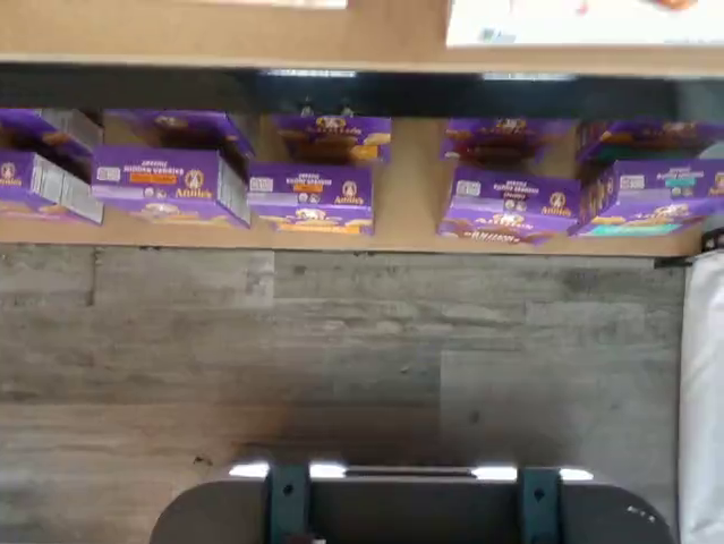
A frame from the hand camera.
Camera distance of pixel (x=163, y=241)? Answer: 95.9 centimetres
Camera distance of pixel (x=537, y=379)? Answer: 97.8 centimetres
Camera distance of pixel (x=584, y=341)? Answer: 98.0 centimetres
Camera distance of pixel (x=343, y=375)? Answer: 98.7 centimetres
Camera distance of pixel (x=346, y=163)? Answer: 93.1 centimetres
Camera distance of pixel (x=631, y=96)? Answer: 31.5 centimetres
